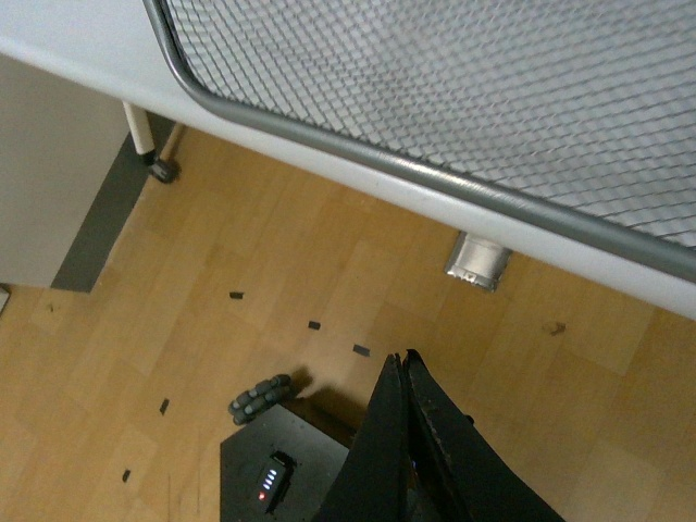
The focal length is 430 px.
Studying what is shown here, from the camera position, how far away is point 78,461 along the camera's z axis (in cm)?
122.1

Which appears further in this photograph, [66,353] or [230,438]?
[66,353]

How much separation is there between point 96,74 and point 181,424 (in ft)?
3.365

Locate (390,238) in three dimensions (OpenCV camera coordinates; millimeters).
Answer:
(98, -63, 1000)

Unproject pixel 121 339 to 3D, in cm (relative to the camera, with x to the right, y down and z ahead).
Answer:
(-64.9, 21.0, 122.9)

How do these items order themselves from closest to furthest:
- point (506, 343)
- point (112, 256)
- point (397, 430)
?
point (397, 430) → point (506, 343) → point (112, 256)

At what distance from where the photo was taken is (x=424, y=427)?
0.247ft

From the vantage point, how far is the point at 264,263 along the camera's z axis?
1103 millimetres

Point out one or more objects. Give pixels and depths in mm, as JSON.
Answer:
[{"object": "wooden floor", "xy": [218, 326], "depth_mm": 1126}]

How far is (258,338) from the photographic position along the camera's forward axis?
42.65 inches

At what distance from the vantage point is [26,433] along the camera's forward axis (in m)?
1.300

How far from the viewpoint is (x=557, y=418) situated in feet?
2.733

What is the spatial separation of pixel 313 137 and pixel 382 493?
0.321 feet

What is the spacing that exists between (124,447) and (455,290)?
98.2 centimetres

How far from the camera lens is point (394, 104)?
220mm

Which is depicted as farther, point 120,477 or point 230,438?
point 120,477

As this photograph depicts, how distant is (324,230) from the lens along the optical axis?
3.472 ft

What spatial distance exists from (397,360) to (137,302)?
128.7 centimetres
